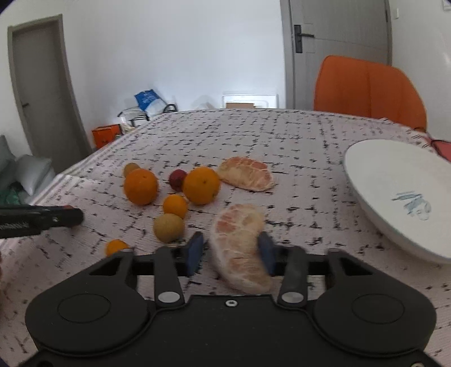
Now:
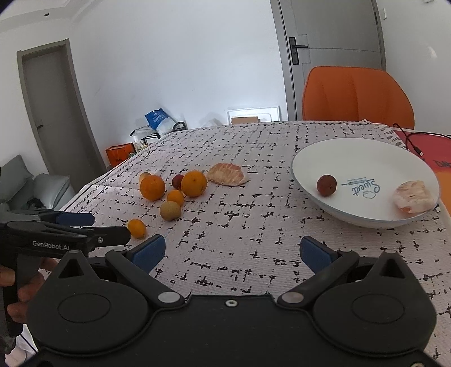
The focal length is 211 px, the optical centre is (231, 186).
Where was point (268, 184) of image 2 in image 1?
[304, 192]
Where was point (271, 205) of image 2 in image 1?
[315, 225]
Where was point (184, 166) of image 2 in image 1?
[183, 157]
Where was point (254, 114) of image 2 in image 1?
[251, 101]
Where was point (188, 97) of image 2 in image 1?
[182, 78]
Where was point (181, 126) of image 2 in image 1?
[172, 108]
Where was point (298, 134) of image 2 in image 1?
[321, 127]
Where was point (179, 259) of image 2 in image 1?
hidden
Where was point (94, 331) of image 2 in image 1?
on the gripper
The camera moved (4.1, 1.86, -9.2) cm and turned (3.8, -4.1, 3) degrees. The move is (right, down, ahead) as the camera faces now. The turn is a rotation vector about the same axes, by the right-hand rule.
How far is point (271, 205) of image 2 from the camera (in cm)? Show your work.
In image 1: (315, 225)
Lens distortion: too large to triangulate
Depth ~ 26.0 cm
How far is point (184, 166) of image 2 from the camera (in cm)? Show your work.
In image 1: (183, 157)
Lens distortion: small
With the camera's turn undone = (183, 157) rotated by (-3.8, 4.1, -3) degrees = (198, 174)
Disparity in x = 198 - 184 = 14 px
Pixels from centre = 198 - 231 = -33 px
Depth = (focal length * move right - pixels from centre * move ahead) / disparity = (211 * 4.1 - (-33) * (-9.2)) / 14 = (865.1 - 303.6) / 14 = 561.5 / 14 = 40.1 cm
